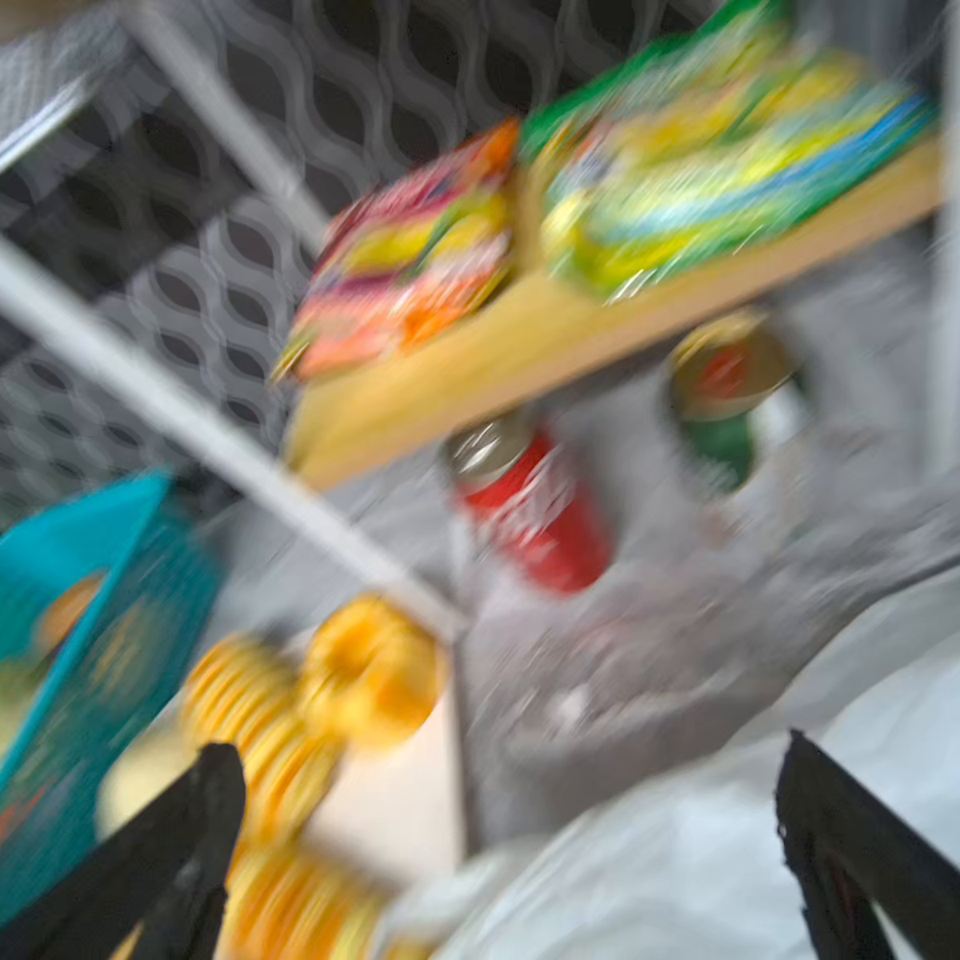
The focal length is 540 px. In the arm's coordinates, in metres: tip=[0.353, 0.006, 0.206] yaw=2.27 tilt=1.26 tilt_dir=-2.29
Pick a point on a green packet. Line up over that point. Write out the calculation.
Green packet: at (746, 31)
Going straight down, the gripper lands at: (696, 889)
Gap right in the picture ≈ 0.122 m
Gap up in the picture ≈ 0.269 m
Picture right, in the arm's axes = (cos(yaw), sin(yaw)) = (cos(2.27), sin(2.27)) = (-0.644, 0.765)
Picture up, in the arm's axes = (-sin(yaw), cos(yaw)) = (-0.765, -0.644)
Move = gap right * picture right + gap up * picture up = 0.122 * (-0.644, 0.765) + 0.269 * (-0.765, -0.644) = (-0.284, -0.080) m
New position = tip + move = (0.353, 0.006) + (-0.284, -0.080) = (0.069, -0.074) m
Distance to move = sqrt((-0.284)^2 + (-0.080)^2) = 0.295 m
Lined up before the move (within 0.02 m)? 0.295 >= 0.02, so no
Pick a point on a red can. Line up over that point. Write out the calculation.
Red can: at (527, 502)
Going straight down, the gripper lands at: (696, 889)
Gap right in the picture ≈ -0.036 m
Gap up in the picture ≈ 0.143 m
Picture right, in the arm's axes = (cos(yaw), sin(yaw)) = (cos(2.27), sin(2.27)) = (-0.644, 0.765)
Picture up, in the arm's axes = (-sin(yaw), cos(yaw)) = (-0.765, -0.644)
Move = gap right * picture right + gap up * picture up = -0.036 * (-0.644, 0.765) + 0.143 * (-0.765, -0.644) = (-0.086, -0.120) m
New position = tip + move = (0.353, 0.006) + (-0.086, -0.120) = (0.267, -0.114) m
Distance to move = sqrt((-0.086)^2 + (-0.120)^2) = 0.148 m
Lined up before the move (within 0.02 m)? 0.148 >= 0.02, so no
